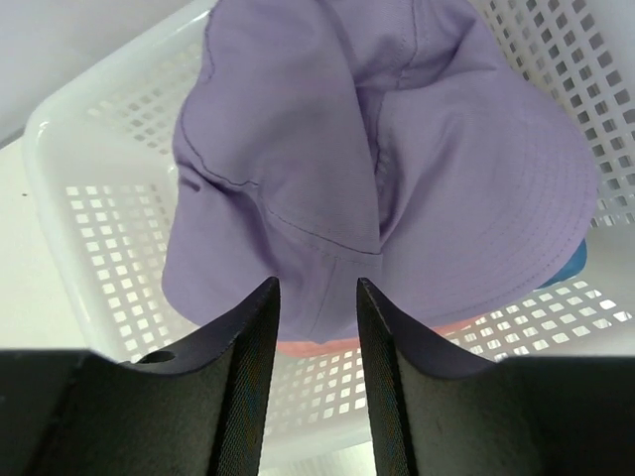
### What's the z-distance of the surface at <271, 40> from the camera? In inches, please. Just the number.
6.6

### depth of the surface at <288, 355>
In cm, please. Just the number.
30.1

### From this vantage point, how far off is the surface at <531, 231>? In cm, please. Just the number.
19.7

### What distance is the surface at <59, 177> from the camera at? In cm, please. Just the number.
26.4

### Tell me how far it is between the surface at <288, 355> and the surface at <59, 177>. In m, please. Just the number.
0.207

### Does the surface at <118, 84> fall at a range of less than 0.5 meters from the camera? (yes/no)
yes

